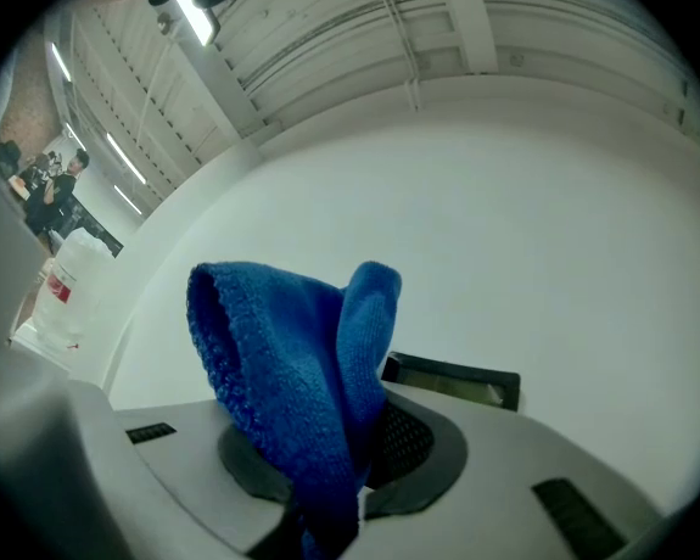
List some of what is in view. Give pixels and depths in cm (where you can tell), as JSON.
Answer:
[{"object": "cloth", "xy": [290, 376]}, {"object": "panel", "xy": [454, 379], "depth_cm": 8.7}]

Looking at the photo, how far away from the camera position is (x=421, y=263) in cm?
15.4

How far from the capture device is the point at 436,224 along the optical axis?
17.4 cm

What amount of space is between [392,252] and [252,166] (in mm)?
1782

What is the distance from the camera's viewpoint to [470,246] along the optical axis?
14.1cm

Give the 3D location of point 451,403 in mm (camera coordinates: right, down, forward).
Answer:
(44, 53, 64)

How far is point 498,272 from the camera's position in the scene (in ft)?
0.39

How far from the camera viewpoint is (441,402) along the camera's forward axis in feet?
0.22

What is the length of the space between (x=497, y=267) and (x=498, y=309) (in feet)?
0.12

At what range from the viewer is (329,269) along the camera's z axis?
0.666 ft

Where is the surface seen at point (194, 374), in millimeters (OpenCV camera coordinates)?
(-232, 136, 206)

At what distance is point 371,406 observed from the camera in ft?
0.23

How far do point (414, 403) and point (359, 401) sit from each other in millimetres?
24

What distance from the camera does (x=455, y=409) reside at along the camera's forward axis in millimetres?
59
